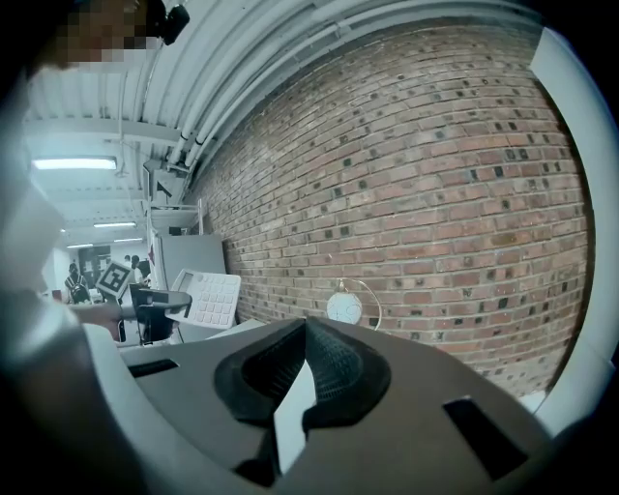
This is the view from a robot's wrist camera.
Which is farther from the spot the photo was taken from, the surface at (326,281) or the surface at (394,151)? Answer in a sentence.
The surface at (326,281) is more distant.
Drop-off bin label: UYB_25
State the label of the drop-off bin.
UYB_25
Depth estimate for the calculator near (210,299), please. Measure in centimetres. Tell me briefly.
Roughly 27.0 cm.
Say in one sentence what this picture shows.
A fisheye view from a gripper with dark jaws shows a red brick wall, a white calculator-like object held by another gripper on the left, and an indoor room with pipes and lights overhead.
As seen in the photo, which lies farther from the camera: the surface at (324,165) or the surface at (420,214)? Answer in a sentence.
The surface at (324,165) is deeper.
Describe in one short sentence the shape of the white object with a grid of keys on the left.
It is roughly rectangular with rounded corners.
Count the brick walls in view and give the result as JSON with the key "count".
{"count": 1}
